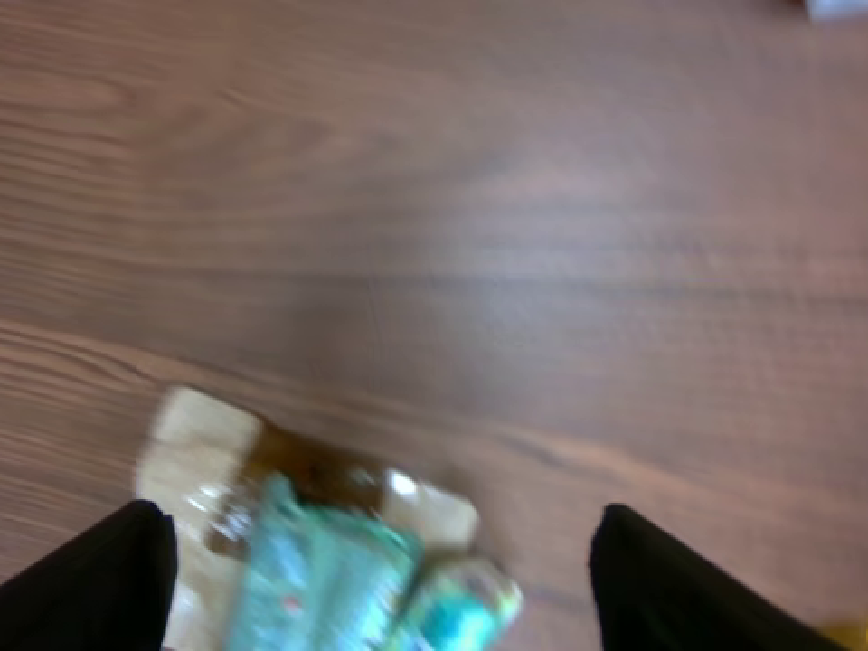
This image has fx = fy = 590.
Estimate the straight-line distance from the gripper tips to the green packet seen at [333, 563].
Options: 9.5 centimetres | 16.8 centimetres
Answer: 16.8 centimetres
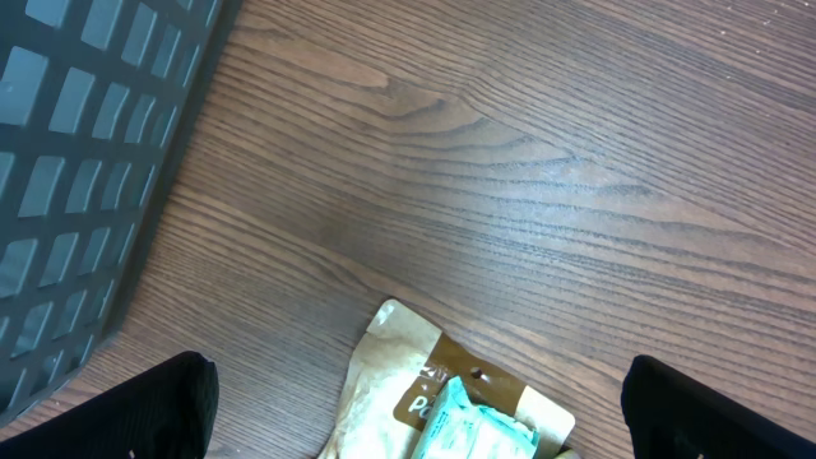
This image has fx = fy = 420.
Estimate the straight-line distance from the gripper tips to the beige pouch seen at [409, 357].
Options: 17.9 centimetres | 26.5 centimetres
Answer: 17.9 centimetres
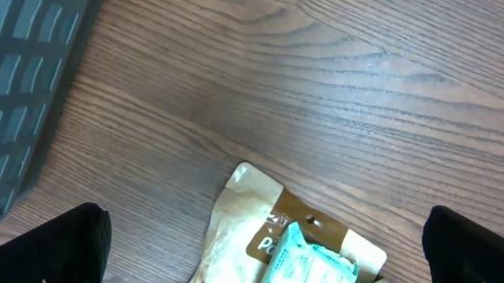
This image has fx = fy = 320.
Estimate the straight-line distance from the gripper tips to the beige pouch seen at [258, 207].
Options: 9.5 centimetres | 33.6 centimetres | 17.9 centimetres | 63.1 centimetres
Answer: 17.9 centimetres
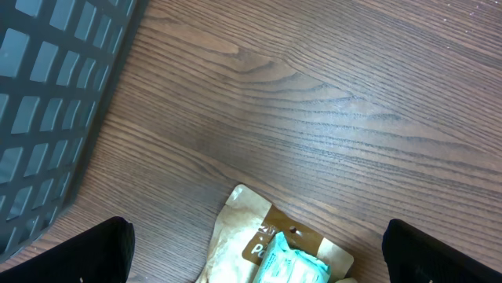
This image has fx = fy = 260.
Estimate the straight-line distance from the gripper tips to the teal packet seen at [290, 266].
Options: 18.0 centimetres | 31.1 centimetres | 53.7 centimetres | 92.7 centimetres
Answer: 18.0 centimetres
